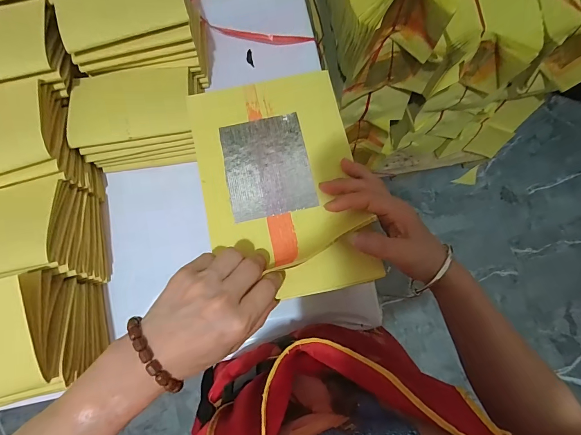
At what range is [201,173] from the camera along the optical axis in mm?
335

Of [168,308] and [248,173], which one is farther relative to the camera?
[248,173]

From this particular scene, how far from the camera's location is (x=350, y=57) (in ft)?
2.076

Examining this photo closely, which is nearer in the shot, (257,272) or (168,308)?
(168,308)

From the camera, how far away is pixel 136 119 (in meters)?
0.442

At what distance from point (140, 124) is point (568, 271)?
1.772 metres

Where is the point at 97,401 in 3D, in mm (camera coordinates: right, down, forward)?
(-129, 123, 219)

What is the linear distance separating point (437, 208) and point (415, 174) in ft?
0.599

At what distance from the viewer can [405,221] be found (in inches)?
11.70

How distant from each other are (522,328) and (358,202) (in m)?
1.515

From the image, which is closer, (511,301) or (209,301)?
(209,301)

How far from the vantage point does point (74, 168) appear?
1.414ft

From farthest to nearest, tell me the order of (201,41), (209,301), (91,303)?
1. (201,41)
2. (91,303)
3. (209,301)

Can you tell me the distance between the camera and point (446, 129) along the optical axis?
1255 millimetres

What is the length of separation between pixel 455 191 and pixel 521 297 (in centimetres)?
52.3

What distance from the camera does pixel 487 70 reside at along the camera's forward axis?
0.827 m

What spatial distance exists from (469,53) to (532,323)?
1190mm

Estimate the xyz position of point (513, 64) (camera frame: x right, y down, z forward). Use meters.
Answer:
(0.519, -0.356, 0.763)

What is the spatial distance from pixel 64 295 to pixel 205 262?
0.772 feet

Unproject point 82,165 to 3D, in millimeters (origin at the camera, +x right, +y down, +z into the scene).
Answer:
(-285, -72, 450)

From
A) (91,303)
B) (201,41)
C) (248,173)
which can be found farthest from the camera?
(201,41)

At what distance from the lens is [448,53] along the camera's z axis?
0.733 metres

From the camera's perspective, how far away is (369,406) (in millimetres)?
239
